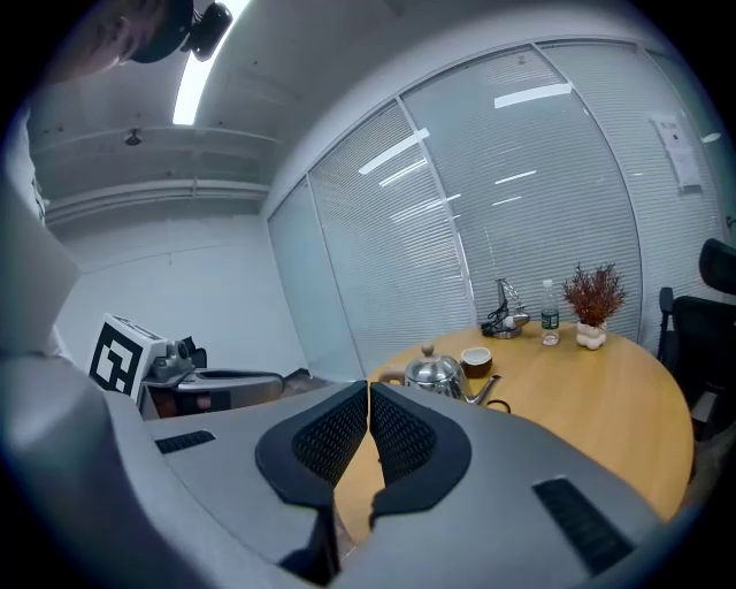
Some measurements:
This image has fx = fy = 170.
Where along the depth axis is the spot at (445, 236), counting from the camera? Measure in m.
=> 0.958m
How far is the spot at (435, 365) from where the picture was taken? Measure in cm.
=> 27.8cm
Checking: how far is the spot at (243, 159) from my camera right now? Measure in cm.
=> 191.0cm
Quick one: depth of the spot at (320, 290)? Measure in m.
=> 1.746m
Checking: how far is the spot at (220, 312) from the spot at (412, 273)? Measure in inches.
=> 88.5in
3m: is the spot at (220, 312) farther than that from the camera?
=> no
